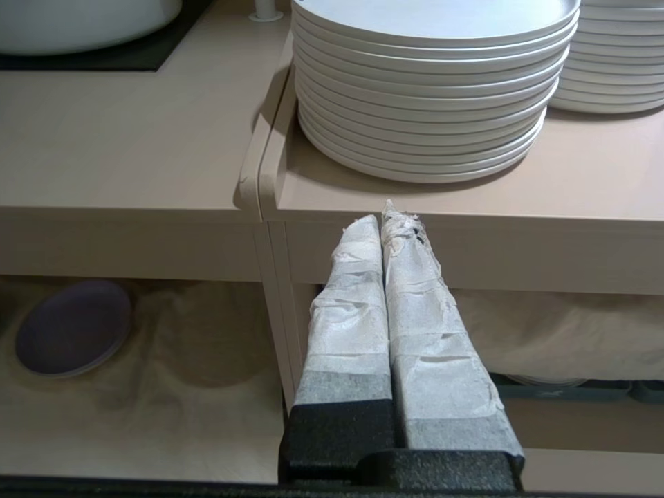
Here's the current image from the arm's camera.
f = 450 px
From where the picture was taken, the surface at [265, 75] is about 21.0 inches away.
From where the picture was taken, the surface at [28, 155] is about 16.5 inches away.
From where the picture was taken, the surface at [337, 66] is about 12.8 inches away.
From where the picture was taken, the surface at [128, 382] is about 28.2 inches away.
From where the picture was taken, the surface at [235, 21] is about 26.3 inches away.
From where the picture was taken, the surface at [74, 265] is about 16.9 inches away.
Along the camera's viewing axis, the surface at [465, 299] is 23.1 inches out.
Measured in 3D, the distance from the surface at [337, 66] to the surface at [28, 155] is 12.1 inches.
